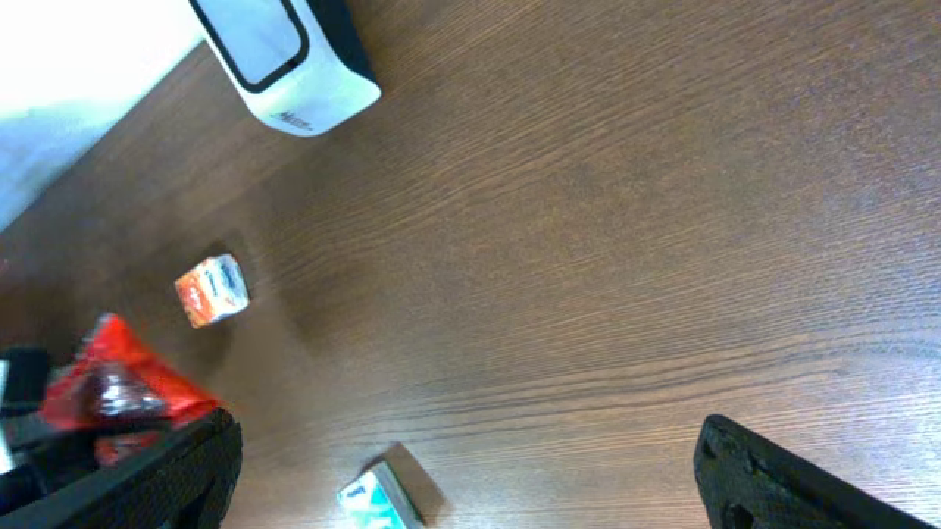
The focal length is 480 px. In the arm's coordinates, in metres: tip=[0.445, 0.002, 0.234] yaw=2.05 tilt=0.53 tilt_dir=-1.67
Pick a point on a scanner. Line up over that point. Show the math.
Scanner: at (287, 59)
Going straight down, the gripper lands at: (633, 268)
Error right in the image ≈ -0.224 m
Error up in the image ≈ 0.138 m
Image right, in the arm's axes = (cos(yaw), sin(yaw)) = (cos(2.05), sin(2.05)) = (-0.461, 0.887)
Image up, in the arm's axes = (-sin(yaw), cos(yaw)) = (-0.887, -0.461)
Move = error right × image right + error up × image up = -0.224 × (-0.461, 0.887) + 0.138 × (-0.887, -0.461) = (-0.019, -0.262) m
Target = tip + move = (0.445, 0.002) + (-0.019, -0.262) = (0.426, -0.260) m
Length of the move = √((-0.019)² + (-0.262)²) = 0.263 m
Lined up to begin with (within 0.02 m)? 0.263 ≥ 0.02, so no
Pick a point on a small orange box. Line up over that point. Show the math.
Small orange box: at (209, 288)
Going straight down, the gripper lands at: (633, 268)
Error right in the image ≈ -0.388 m
Error up in the image ≈ -0.045 m
Image right, in the arm's axes = (cos(yaw), sin(yaw)) = (cos(2.05), sin(2.05)) = (-0.461, 0.887)
Image up, in the arm's axes = (-sin(yaw), cos(yaw)) = (-0.887, -0.461)
Move = error right × image right + error up × image up = -0.388 × (-0.461, 0.887) + (-0.045) × (-0.887, -0.461) = (0.219, -0.323) m
Target = tip + move = (0.445, 0.002) + (0.219, -0.323) = (0.664, -0.321) m
Length of the move = √(0.219² + (-0.323)²) = 0.390 m
Lined up to begin with (within 0.02 m)? 0.390 ≥ 0.02, so no
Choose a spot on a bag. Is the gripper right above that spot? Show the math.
Bag: at (116, 385)
Going straight down, the gripper lands at: (633, 268)
Error right in the image ≈ -0.345 m
Error up in the image ≈ -0.097 m
Image right, in the arm's axes = (cos(yaw), sin(yaw)) = (cos(2.05), sin(2.05)) = (-0.461, 0.887)
Image up, in the arm's axes = (-sin(yaw), cos(yaw)) = (-0.887, -0.461)
Move = error right × image right + error up × image up = -0.345 × (-0.461, 0.887) + (-0.097) × (-0.887, -0.461) = (0.245, -0.261) m
Target = tip + move = (0.445, 0.002) + (0.245, -0.261) = (0.690, -0.259) m
Length of the move = √(0.245² + (-0.261)²) = 0.358 m
Lined up (within 0.02 m)? 0.358 ≥ 0.02, so no
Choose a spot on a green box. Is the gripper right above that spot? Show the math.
Green box: at (380, 498)
Going straight down, the gripper lands at: (633, 268)
Error right in the image ≈ -0.192 m
Error up in the image ≈ -0.210 m
Image right, in the arm's axes = (cos(yaw), sin(yaw)) = (cos(2.05), sin(2.05)) = (-0.461, 0.887)
Image up, in the arm's axes = (-sin(yaw), cos(yaw)) = (-0.887, -0.461)
Move = error right × image right + error up × image up = -0.192 × (-0.461, 0.887) + (-0.210) × (-0.887, -0.461) = (0.275, -0.073) m
Target = tip + move = (0.445, 0.002) + (0.275, -0.073) = (0.720, -0.071) m
Length of the move = √(0.275² + (-0.073)²) = 0.285 m
Lined up (within 0.02 m)? 0.285 ≥ 0.02, so no
